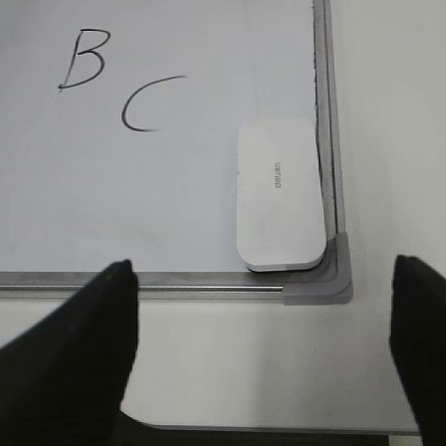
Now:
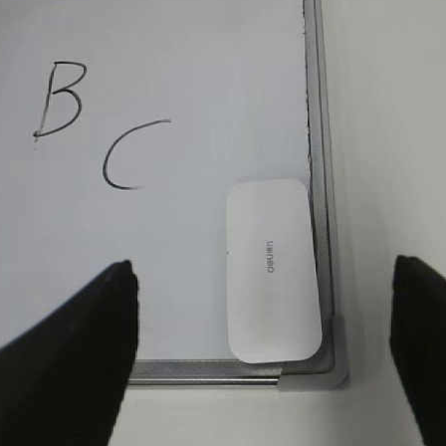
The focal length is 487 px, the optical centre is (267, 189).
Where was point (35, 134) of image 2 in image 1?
[60, 87]
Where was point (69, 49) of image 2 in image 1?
[95, 19]
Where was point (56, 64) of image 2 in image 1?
[82, 31]
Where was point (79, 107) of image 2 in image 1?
[102, 64]
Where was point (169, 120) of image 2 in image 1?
[185, 76]
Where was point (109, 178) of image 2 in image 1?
[127, 123]
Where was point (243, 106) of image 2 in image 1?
[254, 64]
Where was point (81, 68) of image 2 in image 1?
[105, 34]
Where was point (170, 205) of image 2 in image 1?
[184, 144]
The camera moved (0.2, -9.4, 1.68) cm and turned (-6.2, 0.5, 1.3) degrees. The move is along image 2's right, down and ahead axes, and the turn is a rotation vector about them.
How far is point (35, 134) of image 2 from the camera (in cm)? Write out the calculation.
Match in image 1: (60, 87)
Lens distortion: small
With the camera's turn undone = (60, 87) rotated by (6.2, -0.5, -1.3) degrees = (46, 35)
Shift in y = 35 - 134 = -99 px
Pixels from centre = 35 - 189 = -154 px
Depth = (focal length · move down - pixels from centre · move ahead) / shift = (487 · (-9.4) - (-154) · 1.68) / (-99) = (-4577.8 - (-258.72)) / (-99) = -4319.08 / (-99) = 43.6 cm
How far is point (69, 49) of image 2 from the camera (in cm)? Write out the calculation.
Match in image 1: (95, 19)
Lens distortion: small
With the camera's turn undone = (95, 19) rotated by (6.2, -0.5, -1.3) degrees = (78, -39)
Shift in y = -39 - 49 = -88 px
Pixels from centre = -39 - 189 = -228 px
Depth = (focal length · move down - pixels from centre · move ahead) / shift = (487 · (-9.4) - (-228) · 1.68) / (-88) = (-4577.8 - (-383.04)) / (-88) = -4194.76 / (-88) = 47.7 cm
